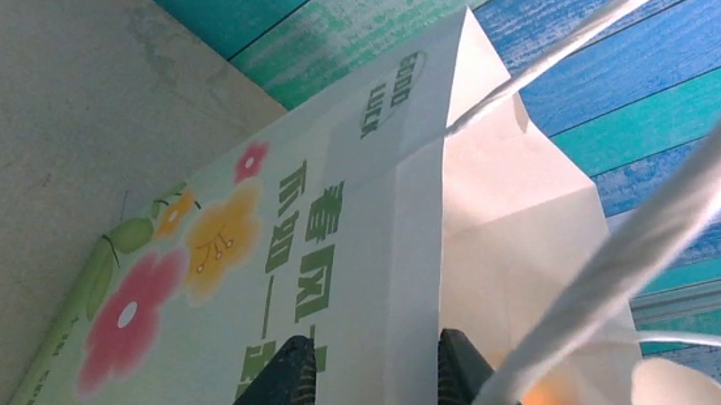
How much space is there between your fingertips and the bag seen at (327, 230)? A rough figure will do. 6 cm
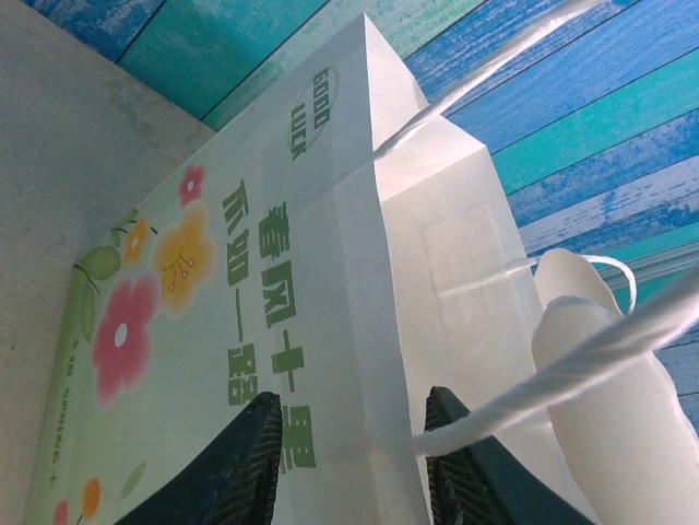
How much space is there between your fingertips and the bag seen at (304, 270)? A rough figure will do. 6 cm
